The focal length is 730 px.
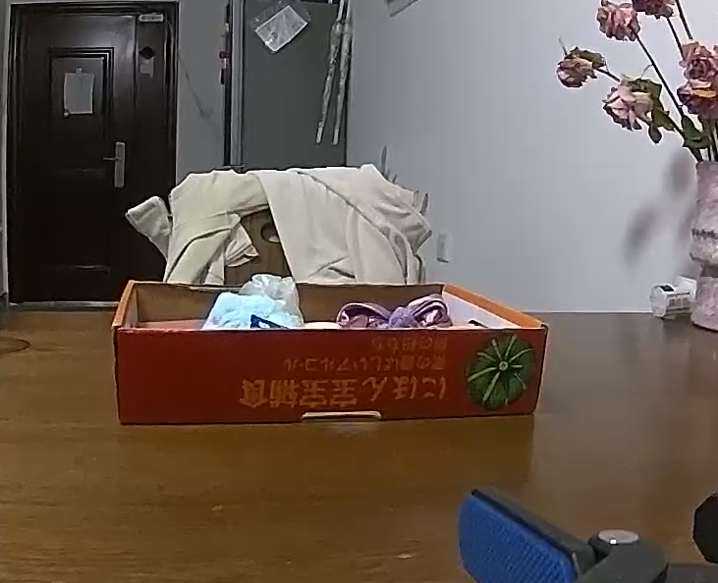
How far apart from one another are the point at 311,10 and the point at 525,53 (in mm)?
1799

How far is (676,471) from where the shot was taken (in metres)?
0.458

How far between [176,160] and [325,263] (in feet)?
12.029

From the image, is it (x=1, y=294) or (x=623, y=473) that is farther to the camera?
(x=1, y=294)

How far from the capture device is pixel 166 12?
183.66 inches

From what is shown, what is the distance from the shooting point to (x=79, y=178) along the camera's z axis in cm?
467.3

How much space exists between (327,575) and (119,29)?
4.954 meters

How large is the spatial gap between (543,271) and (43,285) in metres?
3.943

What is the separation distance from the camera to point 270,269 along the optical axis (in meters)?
1.481

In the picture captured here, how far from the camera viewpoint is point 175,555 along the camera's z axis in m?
0.321

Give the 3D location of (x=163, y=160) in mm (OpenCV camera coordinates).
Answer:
(-1308, -900, 4814)

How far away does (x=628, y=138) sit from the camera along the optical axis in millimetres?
1361

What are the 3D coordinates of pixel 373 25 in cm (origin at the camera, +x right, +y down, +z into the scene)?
(9.0, -112.6, 298.4)

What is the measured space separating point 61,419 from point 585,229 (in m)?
1.271

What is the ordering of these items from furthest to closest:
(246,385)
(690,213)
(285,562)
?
1. (690,213)
2. (246,385)
3. (285,562)

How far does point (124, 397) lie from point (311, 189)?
3.412 feet

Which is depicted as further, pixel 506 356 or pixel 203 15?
pixel 203 15

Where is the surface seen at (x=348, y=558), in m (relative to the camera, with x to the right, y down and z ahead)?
(-0.002, 0.126, 0.333)

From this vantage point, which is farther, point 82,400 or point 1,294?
point 1,294

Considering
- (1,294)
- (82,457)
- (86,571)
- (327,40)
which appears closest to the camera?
(86,571)

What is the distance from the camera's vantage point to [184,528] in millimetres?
348

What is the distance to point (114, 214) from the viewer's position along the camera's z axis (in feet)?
15.642

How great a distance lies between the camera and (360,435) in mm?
508
